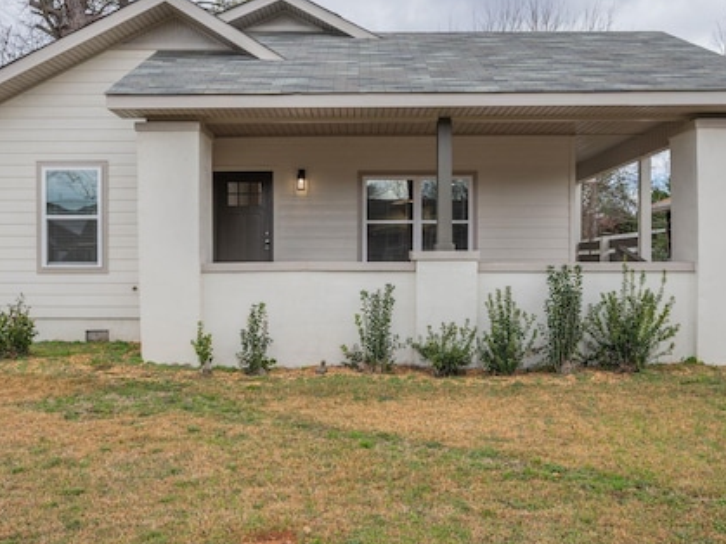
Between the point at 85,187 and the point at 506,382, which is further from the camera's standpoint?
the point at 85,187

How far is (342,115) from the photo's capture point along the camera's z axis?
294 inches

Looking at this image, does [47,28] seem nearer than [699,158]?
No

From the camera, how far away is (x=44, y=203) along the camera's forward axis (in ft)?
29.8

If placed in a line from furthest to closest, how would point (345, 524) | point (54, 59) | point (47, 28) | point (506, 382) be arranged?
point (47, 28) > point (54, 59) > point (506, 382) > point (345, 524)

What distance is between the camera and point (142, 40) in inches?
366

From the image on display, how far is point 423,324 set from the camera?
738 centimetres

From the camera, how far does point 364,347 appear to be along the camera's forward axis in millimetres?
7373

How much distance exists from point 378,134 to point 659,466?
6587 mm

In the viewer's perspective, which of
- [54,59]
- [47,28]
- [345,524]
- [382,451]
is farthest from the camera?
[47,28]

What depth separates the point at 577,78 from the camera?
24.7 ft

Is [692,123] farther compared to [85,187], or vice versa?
[85,187]

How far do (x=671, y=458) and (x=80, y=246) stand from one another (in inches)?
313

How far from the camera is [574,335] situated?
7225mm

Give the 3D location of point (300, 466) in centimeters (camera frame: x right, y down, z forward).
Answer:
(-40, 123, 410)

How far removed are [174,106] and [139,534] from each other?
509cm

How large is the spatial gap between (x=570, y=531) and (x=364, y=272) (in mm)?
4633

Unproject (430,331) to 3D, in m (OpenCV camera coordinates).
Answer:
(0.76, 0.67, 7.33)

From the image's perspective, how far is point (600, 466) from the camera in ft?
13.6

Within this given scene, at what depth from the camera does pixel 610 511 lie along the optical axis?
3.42 m

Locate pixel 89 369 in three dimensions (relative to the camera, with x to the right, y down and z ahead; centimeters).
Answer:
(-312, 112, 731)

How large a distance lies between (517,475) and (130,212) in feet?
22.9

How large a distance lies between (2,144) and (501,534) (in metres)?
8.82
